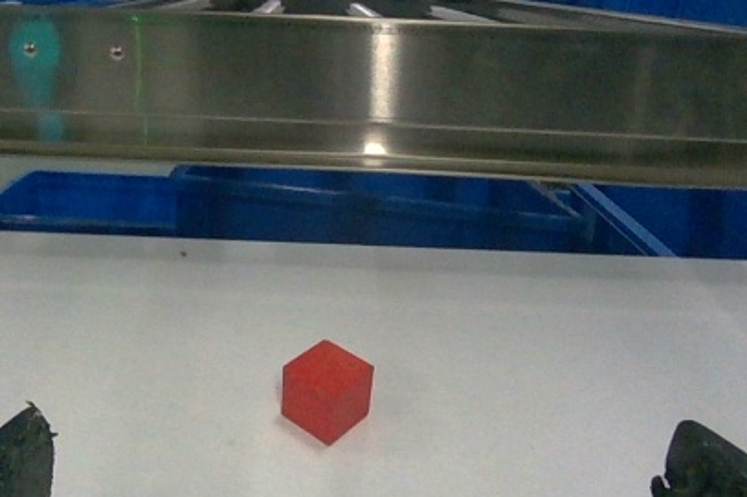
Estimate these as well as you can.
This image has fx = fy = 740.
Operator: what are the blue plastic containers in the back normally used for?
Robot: storing or carrying items
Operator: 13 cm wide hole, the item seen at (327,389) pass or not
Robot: Yep
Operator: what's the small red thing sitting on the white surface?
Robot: a red cube
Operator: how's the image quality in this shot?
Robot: it's a bit grainy and soft, but things are still easy enough to make out.
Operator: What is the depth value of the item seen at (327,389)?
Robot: 38.1 cm
